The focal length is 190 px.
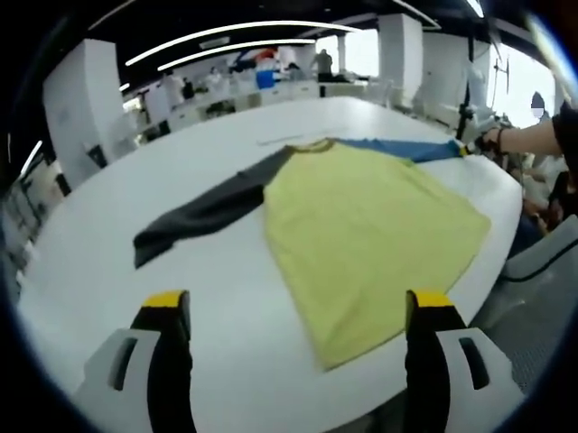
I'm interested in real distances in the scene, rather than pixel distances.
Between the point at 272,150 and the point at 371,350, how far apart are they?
1.534ft

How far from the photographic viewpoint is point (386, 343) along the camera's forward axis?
14.3 centimetres

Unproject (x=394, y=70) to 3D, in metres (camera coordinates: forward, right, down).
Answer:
(3.046, 2.214, -3.228)

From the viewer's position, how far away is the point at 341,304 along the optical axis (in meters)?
0.182

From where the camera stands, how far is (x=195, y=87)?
4.359 metres

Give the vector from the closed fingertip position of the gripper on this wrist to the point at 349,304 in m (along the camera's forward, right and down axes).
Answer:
(0.056, 0.058, 0.045)

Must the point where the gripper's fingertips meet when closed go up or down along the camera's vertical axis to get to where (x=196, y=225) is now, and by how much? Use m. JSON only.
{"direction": "up", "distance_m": 0.030}

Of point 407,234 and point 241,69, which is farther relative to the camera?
point 241,69

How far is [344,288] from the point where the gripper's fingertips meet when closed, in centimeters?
9.6

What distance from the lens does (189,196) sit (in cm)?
35.5

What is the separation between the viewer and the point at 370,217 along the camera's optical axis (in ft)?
0.883

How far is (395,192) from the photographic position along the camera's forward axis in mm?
309

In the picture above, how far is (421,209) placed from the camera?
0.894 ft

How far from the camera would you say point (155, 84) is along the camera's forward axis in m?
3.190

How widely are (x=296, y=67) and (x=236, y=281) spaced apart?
518.0 cm

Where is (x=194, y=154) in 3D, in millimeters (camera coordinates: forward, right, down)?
(526, -321, -184)

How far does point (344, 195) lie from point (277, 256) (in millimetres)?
153

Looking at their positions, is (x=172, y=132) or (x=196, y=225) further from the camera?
(x=172, y=132)

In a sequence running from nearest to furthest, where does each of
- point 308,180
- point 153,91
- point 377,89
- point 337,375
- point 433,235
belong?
point 337,375, point 433,235, point 308,180, point 153,91, point 377,89

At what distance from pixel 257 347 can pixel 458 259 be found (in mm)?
278

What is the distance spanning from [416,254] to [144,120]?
2.739 m

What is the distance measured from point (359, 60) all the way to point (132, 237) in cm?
605.8

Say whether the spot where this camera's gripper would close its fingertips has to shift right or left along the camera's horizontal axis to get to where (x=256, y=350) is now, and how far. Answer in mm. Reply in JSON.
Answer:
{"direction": "left", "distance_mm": 37}

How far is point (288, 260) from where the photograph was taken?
23.1cm

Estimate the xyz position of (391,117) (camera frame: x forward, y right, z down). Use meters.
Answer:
(0.710, 0.425, -0.427)

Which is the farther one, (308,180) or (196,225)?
(308,180)

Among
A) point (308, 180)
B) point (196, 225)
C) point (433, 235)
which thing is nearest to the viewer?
point (433, 235)
